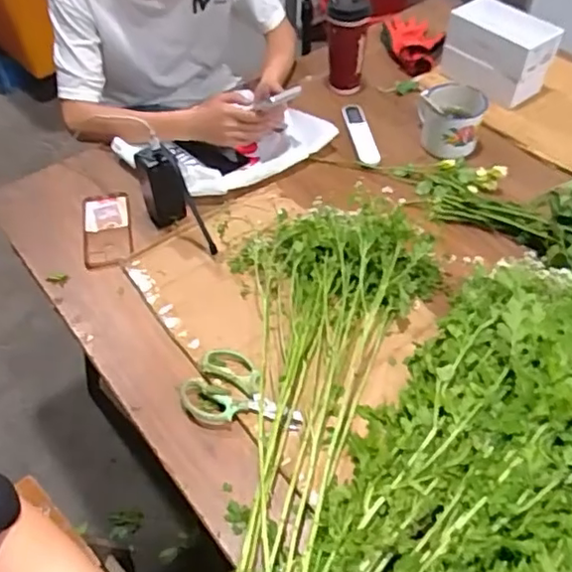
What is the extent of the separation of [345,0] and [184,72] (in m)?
0.469

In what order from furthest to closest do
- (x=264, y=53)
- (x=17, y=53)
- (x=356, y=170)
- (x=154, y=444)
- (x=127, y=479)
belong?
(x=17, y=53)
(x=127, y=479)
(x=264, y=53)
(x=356, y=170)
(x=154, y=444)

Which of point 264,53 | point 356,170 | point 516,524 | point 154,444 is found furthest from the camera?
point 264,53

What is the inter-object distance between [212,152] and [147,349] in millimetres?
439

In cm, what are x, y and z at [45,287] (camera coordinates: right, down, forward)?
(-37.6, 0.2, 94.9)

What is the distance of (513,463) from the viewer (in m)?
0.645

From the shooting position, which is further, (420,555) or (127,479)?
(127,479)

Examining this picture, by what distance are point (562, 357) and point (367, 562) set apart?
0.312m

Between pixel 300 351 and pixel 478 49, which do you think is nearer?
pixel 300 351

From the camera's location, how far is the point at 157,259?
3.172ft

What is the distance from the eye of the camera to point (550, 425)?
65.5 centimetres

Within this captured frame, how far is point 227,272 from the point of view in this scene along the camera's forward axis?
0.948 metres

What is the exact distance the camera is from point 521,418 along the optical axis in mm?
669

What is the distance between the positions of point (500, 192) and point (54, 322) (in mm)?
1269

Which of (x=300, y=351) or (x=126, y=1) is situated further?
(x=126, y=1)

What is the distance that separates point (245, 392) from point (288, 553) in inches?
8.58

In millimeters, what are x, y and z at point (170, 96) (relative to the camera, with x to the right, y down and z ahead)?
(-264, -432, 1388)

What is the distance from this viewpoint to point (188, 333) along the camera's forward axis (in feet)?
2.952

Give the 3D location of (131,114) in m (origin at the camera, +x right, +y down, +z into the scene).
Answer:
(-0.283, -0.314, 1.115)

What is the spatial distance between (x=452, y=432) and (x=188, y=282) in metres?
0.460

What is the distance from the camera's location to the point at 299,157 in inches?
45.58

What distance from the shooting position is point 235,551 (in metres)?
0.678

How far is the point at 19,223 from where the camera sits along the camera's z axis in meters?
1.071
